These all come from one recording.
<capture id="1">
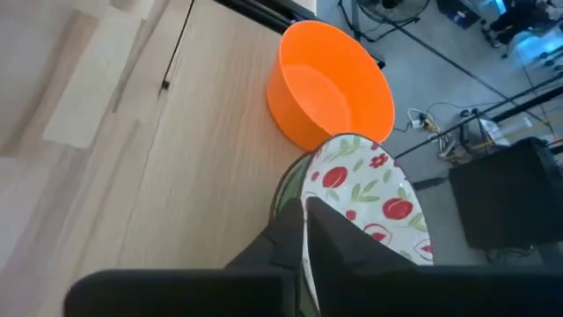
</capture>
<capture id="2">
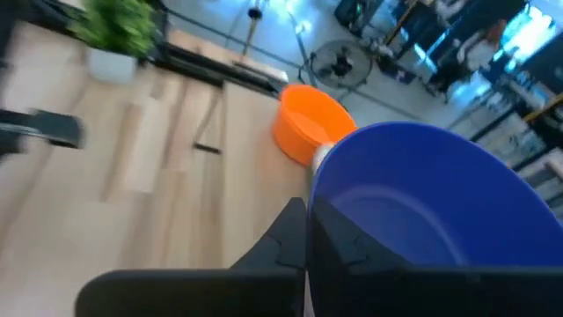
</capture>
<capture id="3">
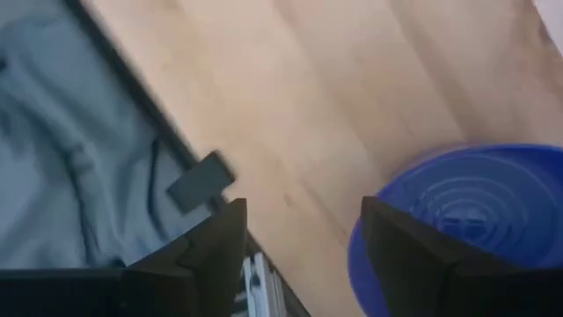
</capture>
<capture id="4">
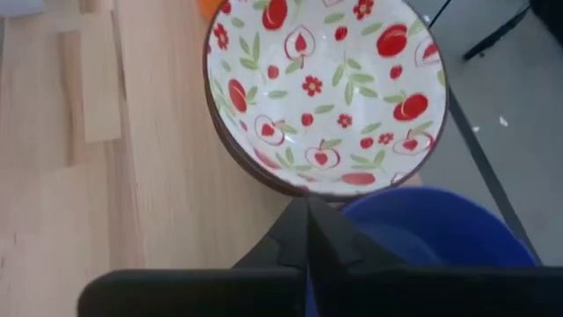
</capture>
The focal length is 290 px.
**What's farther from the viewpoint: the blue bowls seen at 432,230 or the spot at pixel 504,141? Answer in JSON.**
{"answer": "spot at pixel 504,141"}

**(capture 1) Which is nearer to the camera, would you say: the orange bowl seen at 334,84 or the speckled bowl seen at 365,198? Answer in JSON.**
{"answer": "speckled bowl"}

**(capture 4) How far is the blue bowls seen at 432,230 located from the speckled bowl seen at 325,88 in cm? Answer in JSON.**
{"answer_cm": 10.3}

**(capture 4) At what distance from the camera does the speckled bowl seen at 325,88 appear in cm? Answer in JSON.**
{"answer_cm": 18.1}

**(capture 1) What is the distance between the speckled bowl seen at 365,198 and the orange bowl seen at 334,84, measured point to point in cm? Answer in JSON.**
{"answer_cm": 12.8}

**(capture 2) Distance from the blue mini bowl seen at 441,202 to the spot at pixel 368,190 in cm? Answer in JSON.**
{"answer_cm": 4.2}

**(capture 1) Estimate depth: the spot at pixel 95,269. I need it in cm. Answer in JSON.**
{"answer_cm": 26.1}

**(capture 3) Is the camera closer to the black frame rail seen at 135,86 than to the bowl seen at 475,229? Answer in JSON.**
{"answer": false}

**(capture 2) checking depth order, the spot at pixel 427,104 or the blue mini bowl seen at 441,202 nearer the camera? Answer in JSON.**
{"answer": "blue mini bowl seen at 441,202"}

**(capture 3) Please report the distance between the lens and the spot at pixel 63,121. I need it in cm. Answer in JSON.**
{"answer_cm": 23.2}

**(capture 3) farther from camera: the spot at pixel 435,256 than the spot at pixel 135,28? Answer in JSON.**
{"answer": false}

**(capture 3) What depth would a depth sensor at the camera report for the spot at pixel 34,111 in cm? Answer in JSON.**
{"answer_cm": 23.5}

